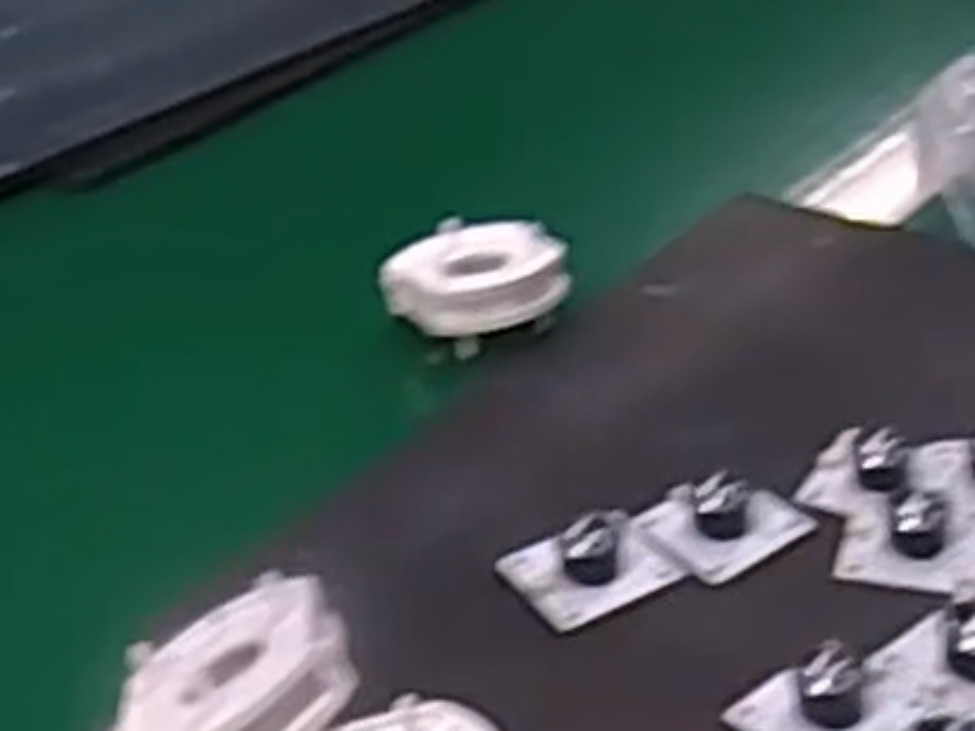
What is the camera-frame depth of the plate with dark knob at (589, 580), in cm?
55.8
